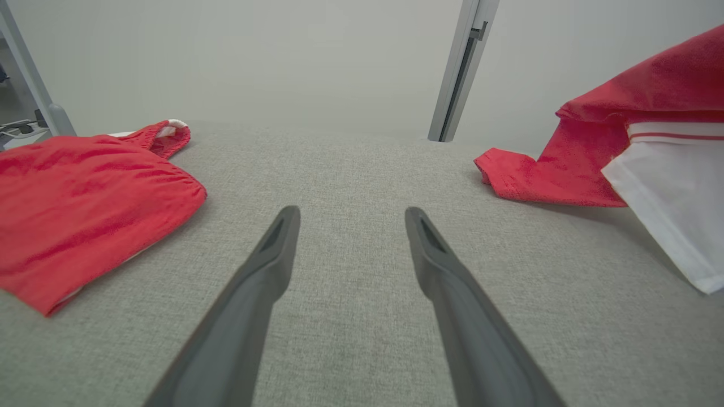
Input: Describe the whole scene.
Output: A grey fabric-covered surface fills most of the view, with red cloth lying on the left and red and white cloth on the right. Two grey gripper fingers reach in from the bottom, and the middle of the surface is clear. Behind it are a plain pale backdrop and metal posts.
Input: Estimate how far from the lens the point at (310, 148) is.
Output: ~34.0 centimeters
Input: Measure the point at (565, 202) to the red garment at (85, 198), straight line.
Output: ~39.7 centimeters
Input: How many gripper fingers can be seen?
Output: There are two gripper fingers.
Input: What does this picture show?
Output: A gripper's two grey fingers point across a grey fabric-covered surface with red cloth on the left and red and white cloth on the right.
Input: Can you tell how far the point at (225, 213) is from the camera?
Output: ~22.7 centimeters
